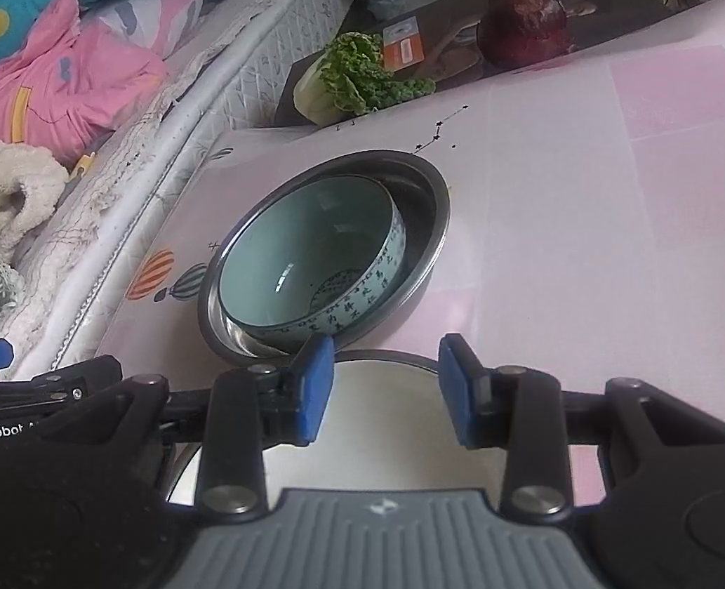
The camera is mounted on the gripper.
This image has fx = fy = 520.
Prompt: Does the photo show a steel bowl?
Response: Yes.

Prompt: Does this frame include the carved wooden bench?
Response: No.

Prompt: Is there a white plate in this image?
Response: Yes.

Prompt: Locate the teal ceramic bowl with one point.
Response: (313,258)

